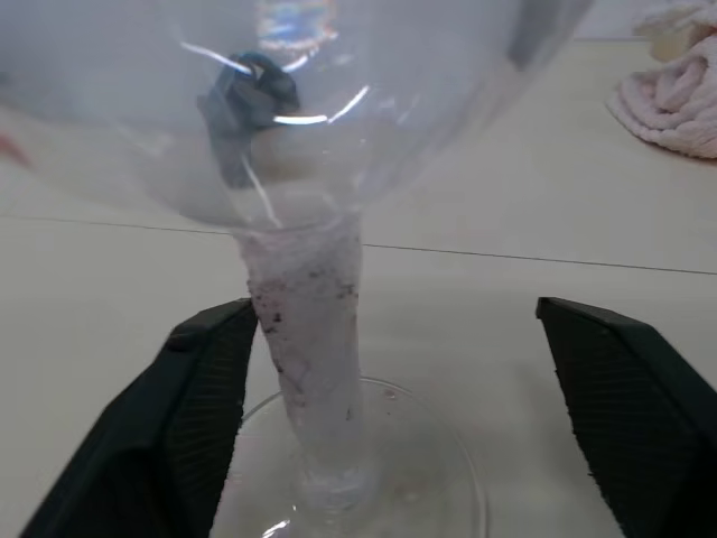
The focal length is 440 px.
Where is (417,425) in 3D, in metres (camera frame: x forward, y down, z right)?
(0.124, 0.044, 0.018)

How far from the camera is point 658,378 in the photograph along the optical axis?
0.064 m

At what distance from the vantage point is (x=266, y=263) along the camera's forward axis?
0.243ft

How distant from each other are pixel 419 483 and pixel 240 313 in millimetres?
70

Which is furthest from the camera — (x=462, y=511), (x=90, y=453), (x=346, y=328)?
(x=462, y=511)

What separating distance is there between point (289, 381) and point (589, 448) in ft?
0.186

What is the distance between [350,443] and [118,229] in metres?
0.170

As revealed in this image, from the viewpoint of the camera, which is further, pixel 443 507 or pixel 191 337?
pixel 443 507

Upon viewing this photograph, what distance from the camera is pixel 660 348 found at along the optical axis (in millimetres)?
70

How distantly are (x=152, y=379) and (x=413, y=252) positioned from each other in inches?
5.47

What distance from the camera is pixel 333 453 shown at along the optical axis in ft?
0.336

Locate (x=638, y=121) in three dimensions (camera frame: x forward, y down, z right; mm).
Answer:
(284, -95, 184)

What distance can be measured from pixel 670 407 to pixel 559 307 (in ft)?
0.107

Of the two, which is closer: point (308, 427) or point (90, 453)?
point (90, 453)

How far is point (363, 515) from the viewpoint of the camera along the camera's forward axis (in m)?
0.110

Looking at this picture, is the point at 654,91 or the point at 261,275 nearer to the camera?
the point at 261,275

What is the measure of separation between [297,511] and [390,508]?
2.3 centimetres

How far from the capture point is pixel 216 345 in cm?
7.3

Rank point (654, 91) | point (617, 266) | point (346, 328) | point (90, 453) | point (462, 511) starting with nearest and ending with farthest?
point (90, 453)
point (346, 328)
point (462, 511)
point (617, 266)
point (654, 91)

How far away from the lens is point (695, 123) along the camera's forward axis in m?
0.240

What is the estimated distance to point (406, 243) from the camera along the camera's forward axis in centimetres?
19.4

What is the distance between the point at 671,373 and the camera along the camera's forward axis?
0.065 metres

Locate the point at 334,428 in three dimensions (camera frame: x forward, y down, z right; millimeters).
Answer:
(96, 35, -4)
